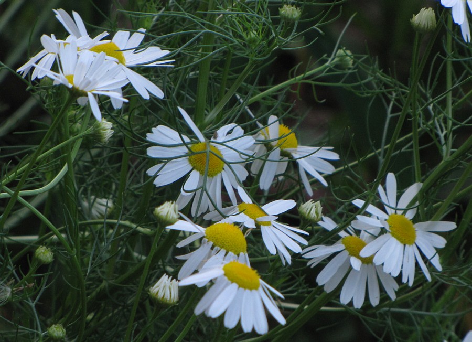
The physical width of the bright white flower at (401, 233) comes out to 3.9 cm.
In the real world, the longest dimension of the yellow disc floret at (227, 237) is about 1.5 cm.
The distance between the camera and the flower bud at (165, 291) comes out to 28.0 cm.
